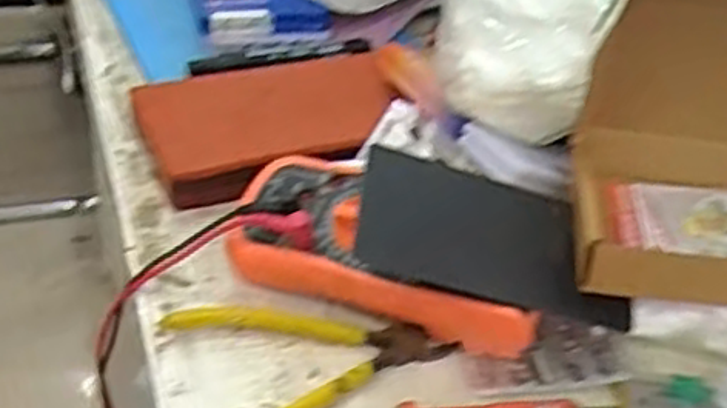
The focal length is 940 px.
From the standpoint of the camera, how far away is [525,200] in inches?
19.75

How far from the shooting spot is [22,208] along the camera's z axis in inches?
69.74

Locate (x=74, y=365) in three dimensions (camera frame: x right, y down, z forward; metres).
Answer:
(-0.475, 0.268, 1.621)

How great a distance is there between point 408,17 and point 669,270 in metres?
0.41

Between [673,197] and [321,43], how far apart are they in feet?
1.11

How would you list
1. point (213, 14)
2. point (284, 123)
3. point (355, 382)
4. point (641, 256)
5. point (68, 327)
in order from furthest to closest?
point (68, 327) → point (213, 14) → point (284, 123) → point (355, 382) → point (641, 256)

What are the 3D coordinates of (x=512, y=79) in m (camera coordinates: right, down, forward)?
(0.089, -0.075, 0.554)

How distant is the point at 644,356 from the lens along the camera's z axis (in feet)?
1.72

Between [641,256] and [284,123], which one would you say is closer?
[641,256]

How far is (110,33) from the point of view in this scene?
785 millimetres

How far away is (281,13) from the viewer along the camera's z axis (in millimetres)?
740

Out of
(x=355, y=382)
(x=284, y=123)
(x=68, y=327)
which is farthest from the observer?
(x=68, y=327)

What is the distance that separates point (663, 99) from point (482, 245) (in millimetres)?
124

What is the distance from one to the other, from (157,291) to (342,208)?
4.50 inches

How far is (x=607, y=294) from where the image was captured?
18.44 inches

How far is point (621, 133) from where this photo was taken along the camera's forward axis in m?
0.51

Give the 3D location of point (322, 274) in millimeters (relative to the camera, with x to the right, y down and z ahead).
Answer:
(-22, 39, 528)

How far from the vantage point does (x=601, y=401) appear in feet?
1.64

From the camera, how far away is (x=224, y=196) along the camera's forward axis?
602 mm

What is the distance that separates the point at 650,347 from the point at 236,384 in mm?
233

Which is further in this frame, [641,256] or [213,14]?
[213,14]

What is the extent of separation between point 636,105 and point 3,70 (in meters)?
1.96

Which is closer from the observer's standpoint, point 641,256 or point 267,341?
point 641,256
